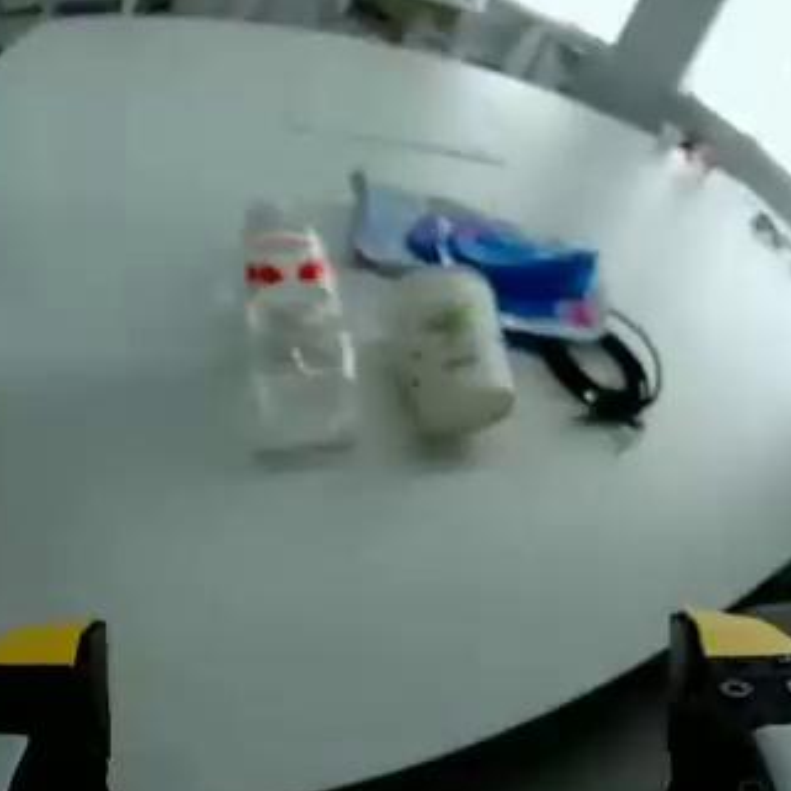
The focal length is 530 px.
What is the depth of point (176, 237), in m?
0.350
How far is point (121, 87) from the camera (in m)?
0.507
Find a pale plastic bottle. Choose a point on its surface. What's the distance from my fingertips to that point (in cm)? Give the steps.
Where the fingertips would meet: pixel (363, 605), depth: about 12.4 cm
Pale plastic bottle: pixel (299, 338), depth: about 27.7 cm
Forward = object depth - fingertip depth = 27.7 - 12.4 = 15.3 cm
Right of the fingertips: about -3.7 cm
Down from the fingertips: about -8.4 cm
Distance = sqrt(forward^2 + right^2 + down^2) = sqrt(15.3^2 + (-3.7)^2 + (-8.4)^2) = 17.8 cm
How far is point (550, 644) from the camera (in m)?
0.238
